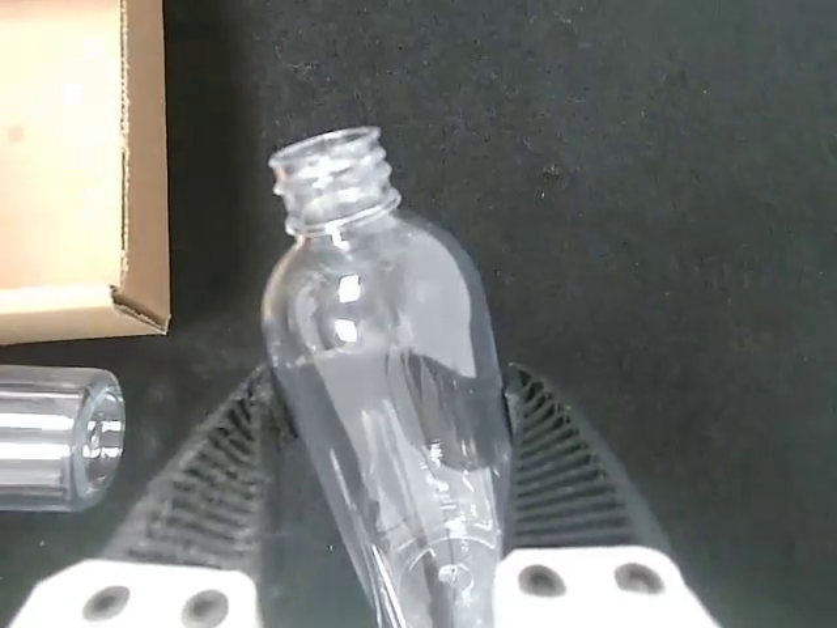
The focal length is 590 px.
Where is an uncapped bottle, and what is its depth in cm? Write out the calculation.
Pixel: (54, 440)
Endpoints: (62, 368), (62, 510)
Span in the image = 510 - 368 = 142 px
Real span ~ 4.1 cm
Distance = focal length * real span / span in the image = 590 * 4.1 / 142 = 17.0 cm
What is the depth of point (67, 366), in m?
0.199
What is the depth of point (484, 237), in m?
0.220
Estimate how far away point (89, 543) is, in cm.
19.0
